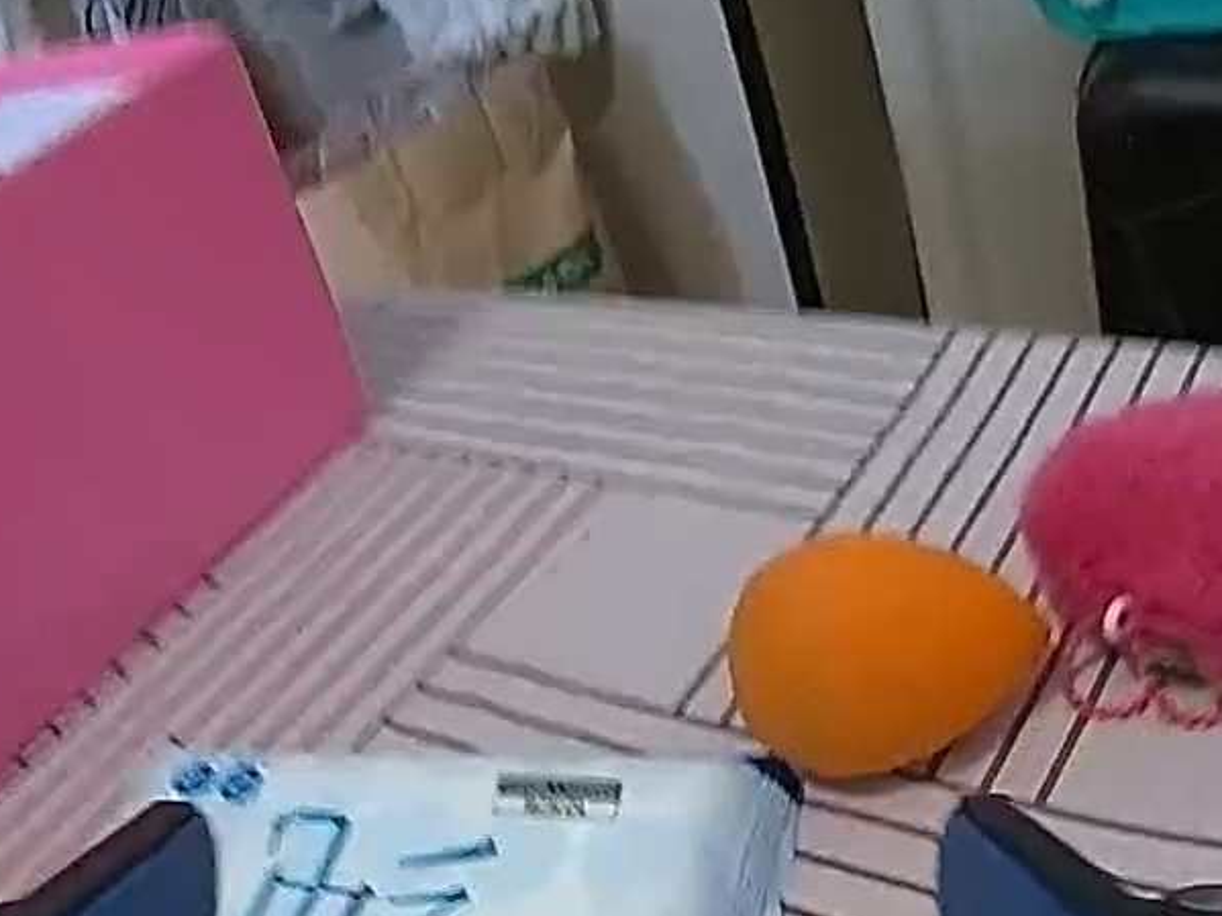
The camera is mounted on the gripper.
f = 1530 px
Should the operator aim the camera further right or left to push the orange egg-shaped sponge out of the frame sooner? Answer: left
Which direction, right or left, is a sideways-moving arm going if it passes over the orange egg-shaped sponge before the fluffy pink pouch? Answer: right
The fluffy pink pouch would vanish from the frame earliest under a pan in which direction, left or right? Answer: left
